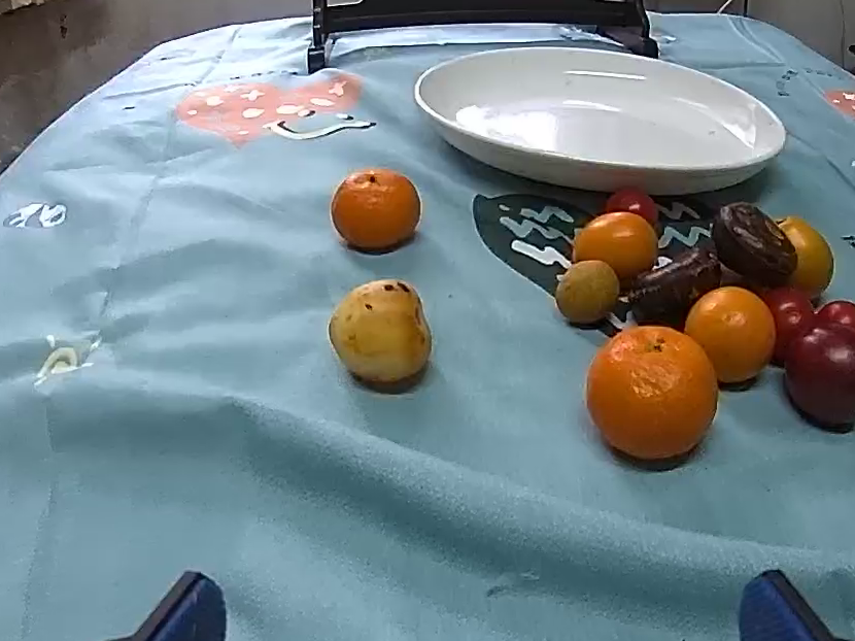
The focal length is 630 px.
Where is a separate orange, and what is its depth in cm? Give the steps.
Location: (649, 389)
Edge pixels: (652, 326), (652, 460)
Span in pixels = 460 − 326 = 134 px
True span ≈ 4.5 cm
Distance = focal length × true span / span in pixels = 630 × 4.5 / 134 = 21.2 cm
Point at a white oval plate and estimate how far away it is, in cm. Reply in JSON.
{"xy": [586, 119], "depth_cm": 43.3}
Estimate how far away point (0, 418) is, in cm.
21.7
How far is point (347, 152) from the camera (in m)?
0.388
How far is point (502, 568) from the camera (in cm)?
17.9
